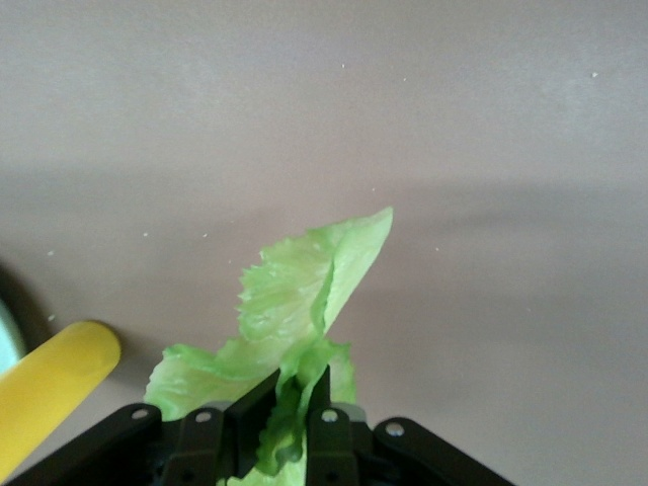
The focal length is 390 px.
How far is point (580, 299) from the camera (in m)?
0.286
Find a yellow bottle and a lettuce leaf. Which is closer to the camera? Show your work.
Yellow bottle: at (48, 384), depth ≈ 23.4 cm
Lettuce leaf: at (294, 296), depth ≈ 15.4 cm
Compare the depths: 15.4 < 23.4
Answer: lettuce leaf
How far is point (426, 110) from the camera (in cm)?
25.3
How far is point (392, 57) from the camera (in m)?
0.245
